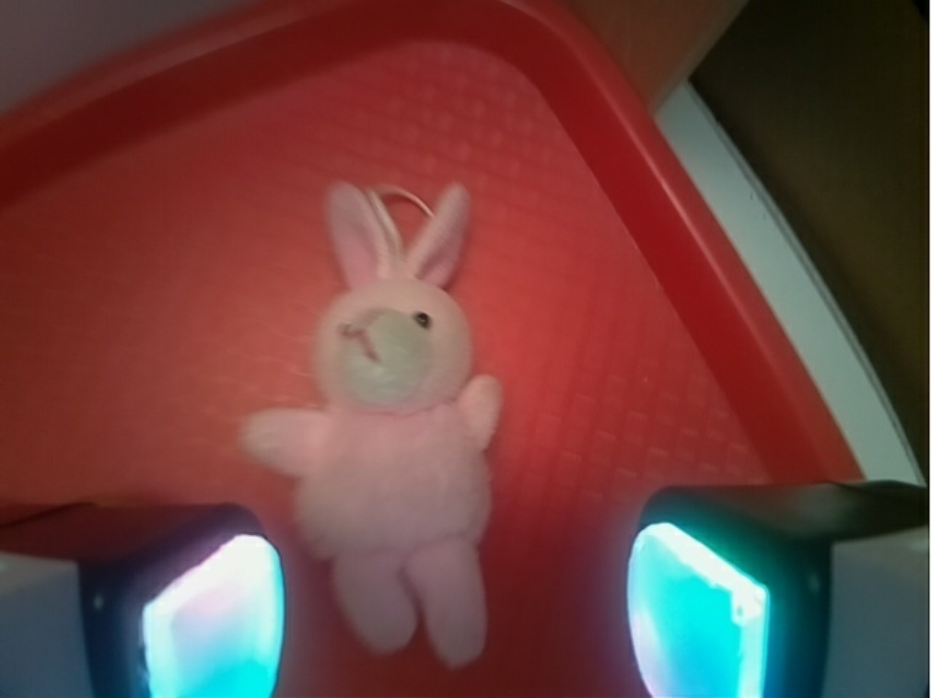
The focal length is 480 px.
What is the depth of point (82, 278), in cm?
12.1
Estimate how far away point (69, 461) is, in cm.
11.3
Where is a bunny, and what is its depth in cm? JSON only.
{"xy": [389, 466], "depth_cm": 9.6}
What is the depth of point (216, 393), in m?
0.12
